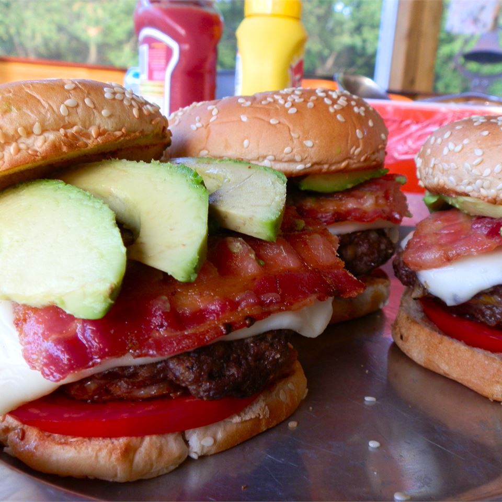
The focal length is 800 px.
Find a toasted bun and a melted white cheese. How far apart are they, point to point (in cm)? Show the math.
Toasted bun: at (284, 130), depth ≈ 35.2 cm
Melted white cheese: at (358, 226), depth ≈ 38.0 cm
Offset across the image ≈ 5.5 cm
Depth offset = 38.0 - 35.2 = 2.8 cm
Distance = √(offset across the image² + depth offset²) = √(5.5² + 2.8²) = 6.2 cm
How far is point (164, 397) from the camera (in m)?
0.272
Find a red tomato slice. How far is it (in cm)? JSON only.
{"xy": [124, 415], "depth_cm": 26.4}
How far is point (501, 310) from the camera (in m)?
0.321
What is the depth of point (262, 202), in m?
0.269
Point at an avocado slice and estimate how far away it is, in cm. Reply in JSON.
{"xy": [152, 209], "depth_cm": 25.3}
